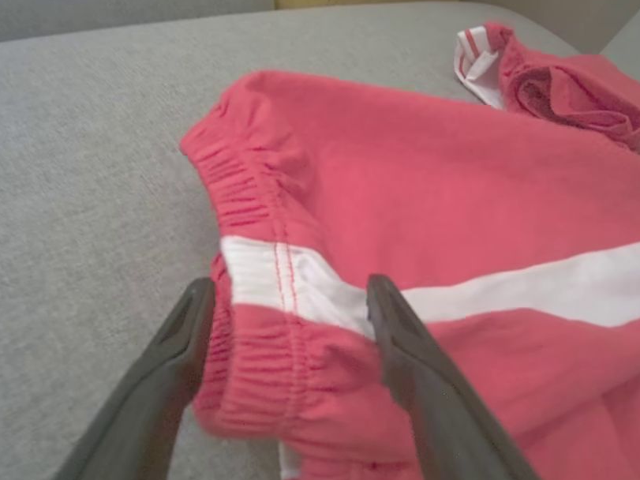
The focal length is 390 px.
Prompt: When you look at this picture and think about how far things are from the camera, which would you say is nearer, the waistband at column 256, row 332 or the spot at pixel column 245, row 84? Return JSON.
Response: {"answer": "waistband at column 256, row 332"}

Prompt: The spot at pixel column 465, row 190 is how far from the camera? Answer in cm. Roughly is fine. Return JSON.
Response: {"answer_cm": 16}

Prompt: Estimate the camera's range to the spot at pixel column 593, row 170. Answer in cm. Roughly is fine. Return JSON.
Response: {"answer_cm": 18}

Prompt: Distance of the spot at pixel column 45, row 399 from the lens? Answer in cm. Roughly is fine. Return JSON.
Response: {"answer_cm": 11}

